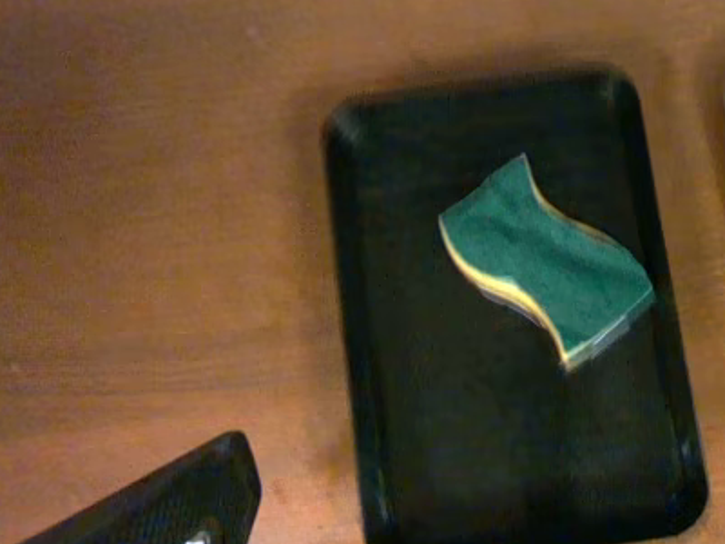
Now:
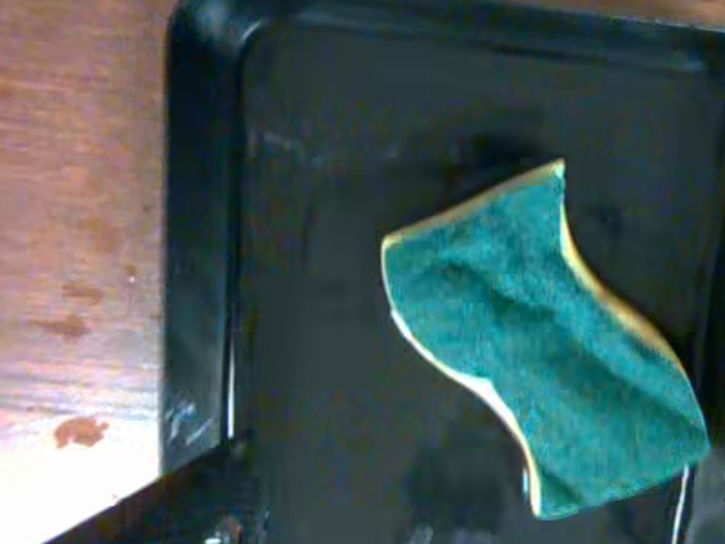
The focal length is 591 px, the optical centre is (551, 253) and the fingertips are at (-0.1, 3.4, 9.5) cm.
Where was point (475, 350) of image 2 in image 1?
[500, 259]
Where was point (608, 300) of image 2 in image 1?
[568, 218]
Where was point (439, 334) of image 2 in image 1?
[478, 253]
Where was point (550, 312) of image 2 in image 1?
[536, 230]
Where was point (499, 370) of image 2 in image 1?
[516, 268]
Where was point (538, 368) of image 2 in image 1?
[538, 262]
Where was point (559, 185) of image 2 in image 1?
[523, 160]
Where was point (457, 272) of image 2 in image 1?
[480, 219]
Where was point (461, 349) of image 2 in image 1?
[491, 259]
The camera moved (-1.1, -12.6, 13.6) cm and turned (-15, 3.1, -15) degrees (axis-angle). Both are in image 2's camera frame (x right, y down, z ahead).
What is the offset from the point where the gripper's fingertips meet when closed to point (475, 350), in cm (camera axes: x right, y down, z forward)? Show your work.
Same point in image 1: (500, 259)
Lens distortion: small
With the camera's turn undone = (500, 259) rotated by (15, -3.1, 15) degrees = (486, 84)
Shift in y = 84 - 350 = -266 px
Pixels from centre = 84 - 253 = -169 px
Depth = (focal length · move down - pixels from centre · move ahead) / shift = (591 · (-12.6) - (-169) · 13.6) / (-266) = (-7446.6 - (-2298.4)) / (-266) = -5148.2 / (-266) = 19.4 cm
Right of the camera = (x - centre x) · depth / focal length = (475 - 551) · 19.4 / 591 = -2.5 cm
Down from the camera = (y - centre y) · depth / focal length = (350 - 253) · 19.4 / 591 = 3.2 cm
From the fingertips = (right, down, depth) - fingertips = (-2.5, 3.2, 19.4) - (-0.1, 3.4, 9.5) = (-2.4, -0.2, 9.9) cm
Would the fingertips close on that exact spot? no
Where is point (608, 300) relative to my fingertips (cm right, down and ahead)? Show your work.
Same point in image 1: (568, 218)
Lens distortion: small
With the camera's turn undone = (568, 218) rotated by (15, -3.1, 15) degrees = (566, 60)
Shift in y = 60 - 300 = -240 px
Pixels from centre = 60 - 253 = -193 px
Depth = (focal length · move down - pixels from centre · move ahead) / shift = (591 · (-12.6) - (-193) · 13.6) / (-240) = (-7446.6 - (-2624.8)) / (-240) = -4821.8 / (-240) = 20.1 cm
Right of the camera = (x - centre x) · depth / focal length = (608 - 551) · 20.1 / 591 = 1.9 cm
Down from the camera = (y - centre y) · depth / focal length = (300 - 253) · 20.1 / 591 = 1.6 cm
From the fingertips = (right, down, depth) - fingertips = (1.9, 1.6, 20.1) - (-0.1, 3.4, 9.5) = (2.0, -1.8, 10.6) cm
Would the fingertips close on that exact spot? no
